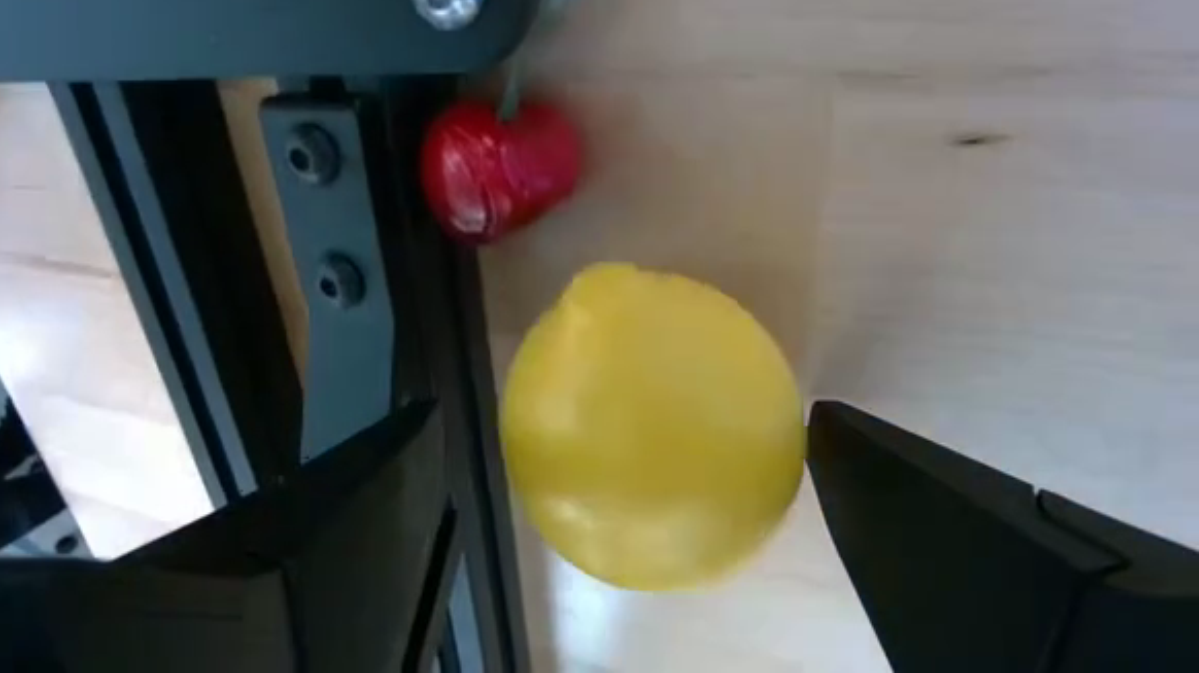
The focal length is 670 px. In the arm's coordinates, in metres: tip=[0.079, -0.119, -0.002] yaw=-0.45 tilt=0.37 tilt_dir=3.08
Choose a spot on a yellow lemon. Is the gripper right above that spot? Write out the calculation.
Yellow lemon: at (649, 427)
Spot straight below the gripper: (607, 425)
Error right in the picture ~ 0.009 m
Error up in the picture ~ 0.012 m
Picture right, in the arm's axes = (cos(yaw), sin(yaw)) = (cos(-0.45), sin(-0.45)) = (0.900, -0.435)
Picture up, in the arm's axes = (-sin(yaw), cos(yaw)) = (0.435, 0.900)
Move = error right * picture right + error up * picture up = 0.009 * (0.900, -0.435) + 0.012 * (0.435, 0.900) = (0.013, 0.007) m
New position = tip + move = (0.079, -0.119) + (0.013, 0.007) = (0.092, -0.112) m
Distance to move = sqrt(0.013**2 + 0.007**2) = 0.015 m
Lined up (within 0.02 m)? 0.015 < 0.02, so yes
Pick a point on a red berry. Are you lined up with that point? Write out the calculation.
Red berry: at (499, 163)
Spot straight below the gripper: (607, 425)
Error right in the picture ~ -0.018 m
Error up in the picture ~ 0.042 m
Picture right, in the arm's axes = (cos(yaw), sin(yaw)) = (cos(-0.45), sin(-0.45)) = (0.900, -0.435)
Picture up, in the arm's axes = (-sin(yaw), cos(yaw)) = (0.435, 0.900)
Move = error right * picture right + error up * picture up = -0.018 * (0.900, -0.435) + 0.042 * (0.435, 0.900) = (0.002, 0.046) m
New position = tip + move = (0.079, -0.119) + (0.002, 0.046) = (0.081, -0.073) m
Distance to move = sqrt(0.002**2 + 0.046**2) = 0.046 m
Lined up (within 0.02 m)? 0.046 >= 0.02, so no
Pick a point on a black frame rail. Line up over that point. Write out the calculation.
Black frame rail: at (293, 200)
Spot straight below the gripper: (607, 425)
Error right in the picture ~ -0.050 m
Error up in the picture ~ 0.036 m
Picture right, in the arm's axes = (cos(yaw), sin(yaw)) = (cos(-0.45), sin(-0.45)) = (0.900, -0.435)
Picture up, in the arm's axes = (-sin(yaw), cos(yaw)) = (0.435, 0.900)
Move = error right * picture right + error up * picture up = -0.050 * (0.900, -0.435) + 0.036 * (0.435, 0.900) = (-0.029, 0.054) m
New position = tip + move = (0.079, -0.119) + (-0.029, 0.054) = (0.050, -0.065) m
Distance to move = sqrt((-0.029)**2 + 0.054**2) = 0.061 m
Lined up before the move (within 0.02 m)? 0.061 >= 0.02, so no
